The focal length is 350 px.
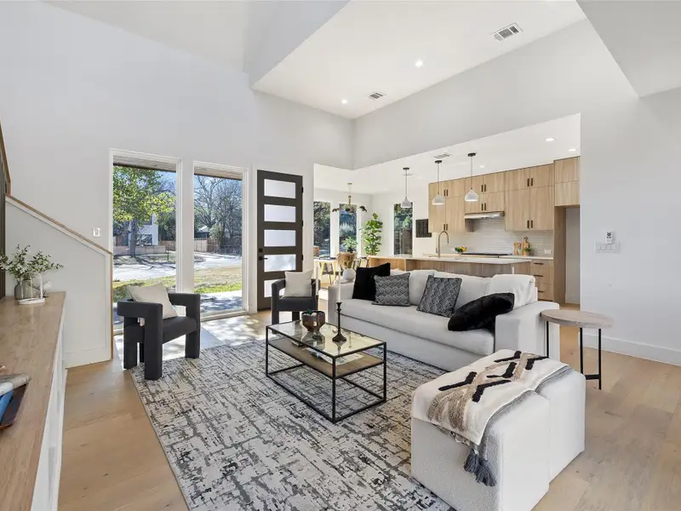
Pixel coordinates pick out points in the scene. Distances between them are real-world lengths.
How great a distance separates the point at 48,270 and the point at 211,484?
2.61 m

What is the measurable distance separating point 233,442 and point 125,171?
13.3 feet

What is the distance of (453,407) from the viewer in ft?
5.26

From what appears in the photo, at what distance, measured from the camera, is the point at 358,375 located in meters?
3.11

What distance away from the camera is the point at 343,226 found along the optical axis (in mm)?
10500

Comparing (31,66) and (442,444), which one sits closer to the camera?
(442,444)

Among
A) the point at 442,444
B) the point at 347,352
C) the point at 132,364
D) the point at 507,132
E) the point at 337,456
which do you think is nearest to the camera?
the point at 442,444

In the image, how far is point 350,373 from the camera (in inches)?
97.6

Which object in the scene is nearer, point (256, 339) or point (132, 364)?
point (132, 364)

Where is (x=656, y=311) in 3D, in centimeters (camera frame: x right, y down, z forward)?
(319, 56, 355)

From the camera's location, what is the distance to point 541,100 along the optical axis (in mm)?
4281

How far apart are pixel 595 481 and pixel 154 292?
360cm

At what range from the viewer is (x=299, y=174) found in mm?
6211

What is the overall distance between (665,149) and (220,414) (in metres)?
4.65

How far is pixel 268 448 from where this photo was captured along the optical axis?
2084 millimetres

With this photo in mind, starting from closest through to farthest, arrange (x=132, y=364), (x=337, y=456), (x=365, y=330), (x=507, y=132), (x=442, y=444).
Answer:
1. (x=442, y=444)
2. (x=337, y=456)
3. (x=132, y=364)
4. (x=365, y=330)
5. (x=507, y=132)

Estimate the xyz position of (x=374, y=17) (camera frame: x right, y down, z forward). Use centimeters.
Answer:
(37, -258, 383)

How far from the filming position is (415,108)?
5783mm

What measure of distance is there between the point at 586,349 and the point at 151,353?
4.42 meters

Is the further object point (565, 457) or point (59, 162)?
point (59, 162)

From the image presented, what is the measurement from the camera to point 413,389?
283 centimetres

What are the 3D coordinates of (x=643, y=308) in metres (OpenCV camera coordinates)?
(3.12, 0.55, 3.63)

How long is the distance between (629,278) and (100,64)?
6.51m
